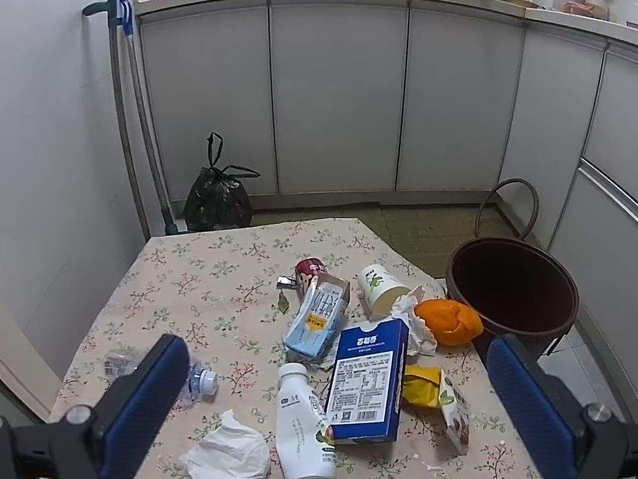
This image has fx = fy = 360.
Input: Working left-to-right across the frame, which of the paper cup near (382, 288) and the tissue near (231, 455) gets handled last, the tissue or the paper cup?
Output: the paper cup
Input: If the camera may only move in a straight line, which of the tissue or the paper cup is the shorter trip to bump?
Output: the tissue
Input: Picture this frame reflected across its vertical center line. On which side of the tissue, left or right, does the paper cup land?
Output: left
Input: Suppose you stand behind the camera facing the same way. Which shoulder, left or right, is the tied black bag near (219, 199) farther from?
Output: right
